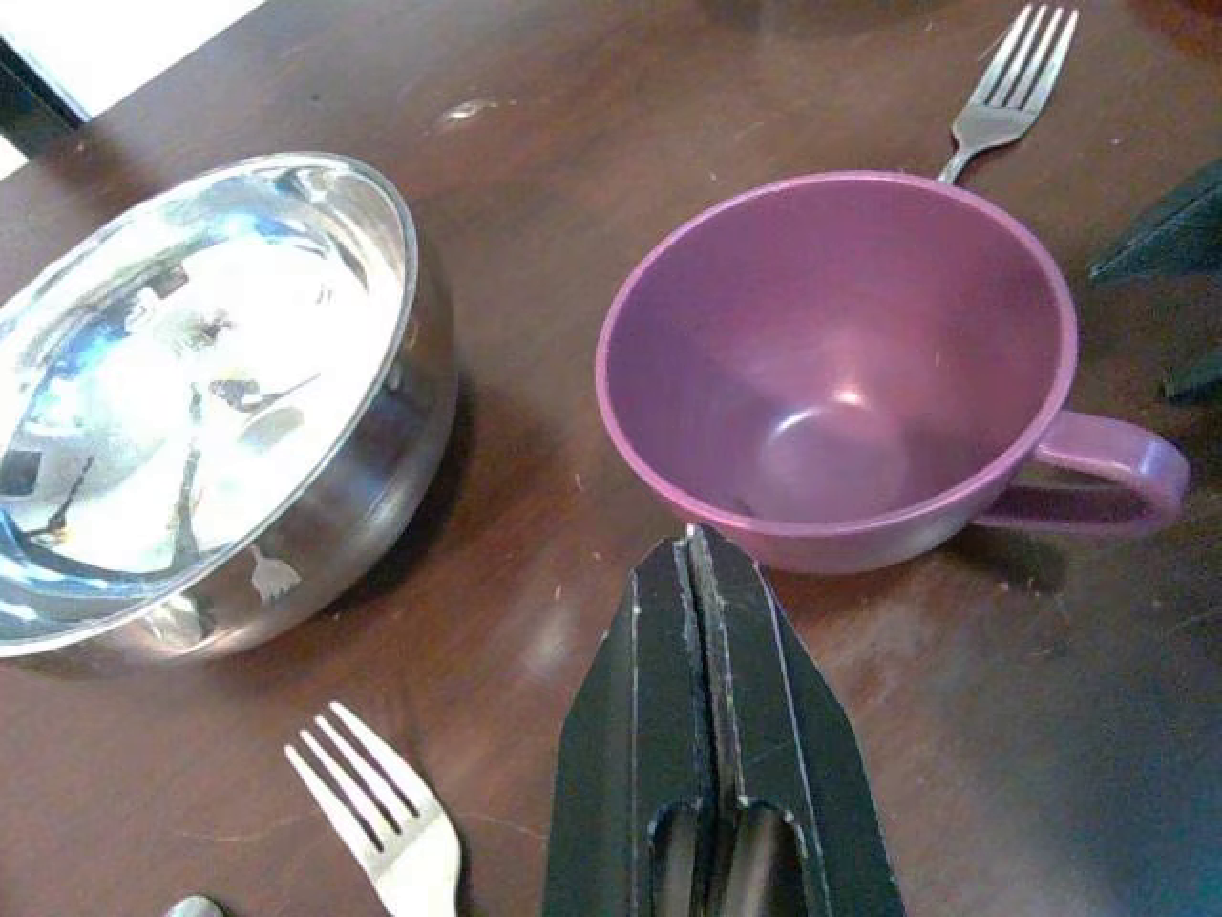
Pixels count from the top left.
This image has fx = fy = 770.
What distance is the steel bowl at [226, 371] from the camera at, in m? 0.264m
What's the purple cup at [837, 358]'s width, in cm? 9.9cm
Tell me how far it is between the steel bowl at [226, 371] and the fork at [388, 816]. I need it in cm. 15.9cm
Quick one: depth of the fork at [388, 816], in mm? 200mm
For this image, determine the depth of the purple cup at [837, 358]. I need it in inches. 9.1in
